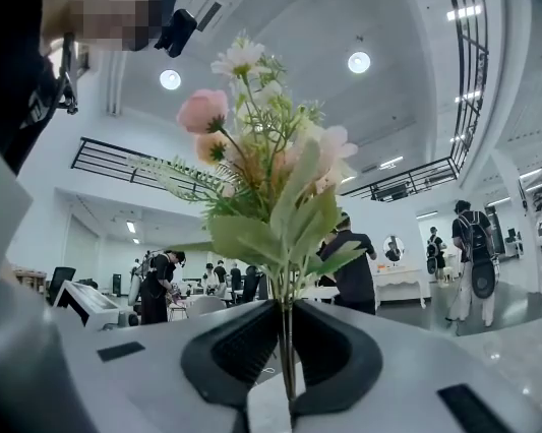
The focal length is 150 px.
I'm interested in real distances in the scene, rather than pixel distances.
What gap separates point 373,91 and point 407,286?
5.109 metres

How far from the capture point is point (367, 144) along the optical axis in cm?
508.4

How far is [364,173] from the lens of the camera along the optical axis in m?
6.579

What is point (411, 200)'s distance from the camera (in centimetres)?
327.3

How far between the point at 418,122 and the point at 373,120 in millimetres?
1733

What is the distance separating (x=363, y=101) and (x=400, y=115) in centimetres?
146.6

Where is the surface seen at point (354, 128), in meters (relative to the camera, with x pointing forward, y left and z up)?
(4.568, -2.892, 3.184)

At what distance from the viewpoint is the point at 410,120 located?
3.523 metres

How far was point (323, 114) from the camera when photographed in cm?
412.3

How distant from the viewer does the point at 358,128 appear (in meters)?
4.529

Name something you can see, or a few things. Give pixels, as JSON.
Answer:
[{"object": "flowers", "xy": [266, 177]}]

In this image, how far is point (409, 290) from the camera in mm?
2062

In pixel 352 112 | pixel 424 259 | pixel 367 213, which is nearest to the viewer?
pixel 424 259

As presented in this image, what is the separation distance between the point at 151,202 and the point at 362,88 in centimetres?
610.3

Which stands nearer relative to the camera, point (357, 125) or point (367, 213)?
point (367, 213)

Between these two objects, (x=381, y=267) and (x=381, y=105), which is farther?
(x=381, y=105)

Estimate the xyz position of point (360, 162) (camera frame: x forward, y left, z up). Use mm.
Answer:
(6027, -3981, 2505)

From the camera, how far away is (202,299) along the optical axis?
4.783ft
